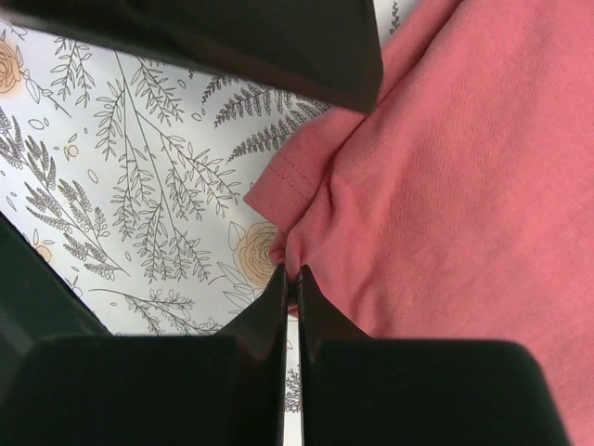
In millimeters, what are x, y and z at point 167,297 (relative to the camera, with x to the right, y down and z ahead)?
(-75, 41, 209)

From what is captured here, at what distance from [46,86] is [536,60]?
0.223 metres

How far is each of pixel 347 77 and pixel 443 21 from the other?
0.084 metres

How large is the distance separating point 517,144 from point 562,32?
40mm

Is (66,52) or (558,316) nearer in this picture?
(558,316)

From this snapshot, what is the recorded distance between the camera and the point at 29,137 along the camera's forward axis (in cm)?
19.5

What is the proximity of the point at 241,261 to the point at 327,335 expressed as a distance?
0.123 m

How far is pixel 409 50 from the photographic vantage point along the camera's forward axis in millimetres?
145

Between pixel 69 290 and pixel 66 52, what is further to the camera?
pixel 69 290

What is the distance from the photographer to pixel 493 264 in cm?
14.8

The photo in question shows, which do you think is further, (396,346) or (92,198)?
(92,198)

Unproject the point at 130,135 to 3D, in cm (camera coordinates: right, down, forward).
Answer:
(-8.6, -4.7, 18.7)

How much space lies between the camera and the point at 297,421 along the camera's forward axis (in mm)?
63

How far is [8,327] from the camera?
232 millimetres

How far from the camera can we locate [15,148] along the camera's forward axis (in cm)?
19.8

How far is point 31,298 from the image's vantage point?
0.734ft

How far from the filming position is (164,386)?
3.1cm

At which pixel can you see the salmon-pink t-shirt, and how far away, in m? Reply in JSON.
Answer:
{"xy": [445, 186], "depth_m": 0.143}
